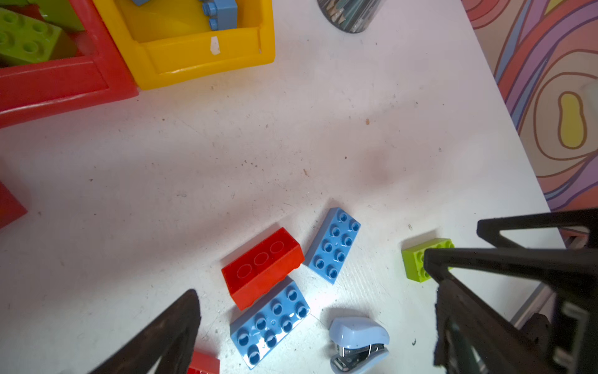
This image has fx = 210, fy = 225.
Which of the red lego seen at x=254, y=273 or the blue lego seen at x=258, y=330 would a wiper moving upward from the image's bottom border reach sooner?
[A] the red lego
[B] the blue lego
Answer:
B
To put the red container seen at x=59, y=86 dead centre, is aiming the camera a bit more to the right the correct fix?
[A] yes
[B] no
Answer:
B
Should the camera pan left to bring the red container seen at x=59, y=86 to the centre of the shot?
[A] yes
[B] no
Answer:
A
